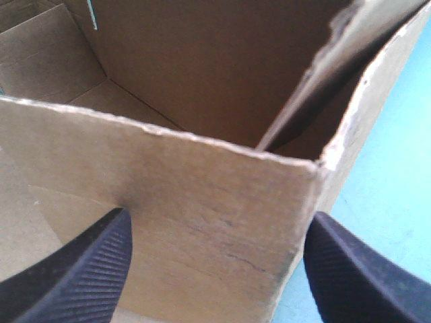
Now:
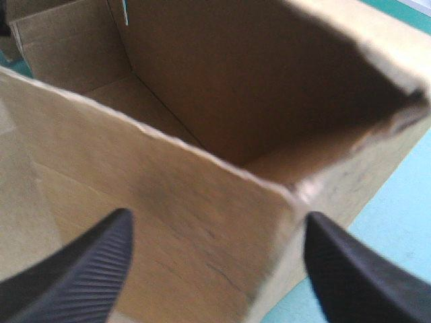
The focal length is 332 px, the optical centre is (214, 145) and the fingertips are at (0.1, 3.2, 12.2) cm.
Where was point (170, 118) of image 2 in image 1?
[152, 114]
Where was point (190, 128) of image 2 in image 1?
[176, 120]
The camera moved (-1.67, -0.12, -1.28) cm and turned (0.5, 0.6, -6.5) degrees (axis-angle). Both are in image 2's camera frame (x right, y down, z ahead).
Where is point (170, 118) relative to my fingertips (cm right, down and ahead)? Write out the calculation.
In image 1: (152, 114)
Lens distortion: small
Corrected for the turn = (152, 114) rotated by (-0.5, -0.6, 6.5) degrees = (152, 110)
Parallax in x = 152 - 170 = -18 px
Pixels from centre = 152 - 214 = -62 px
Depth = (focal length * move right - pixels from centre * move ahead) / parallax = (332 * (-1.67) - (-62) * (-1.28)) / (-18) = (-554.44 - 79.36) / (-18) = -633.8 / (-18) = 35.2 cm
Right of the camera = (x - centre x) * depth / focal length = (170 - 214) * 35.2 / 332 = -4.7 cm
Down from the camera = (y - centre y) * depth / focal length = (118 - 145) * 35.2 / 332 = -2.9 cm
From the fingertips = (right, down, depth) - fingertips = (-4.7, -2.9, 35.2) - (0.1, 3.2, 12.2) = (-4.8, -6.1, 23.0) cm
Between the fingers? no
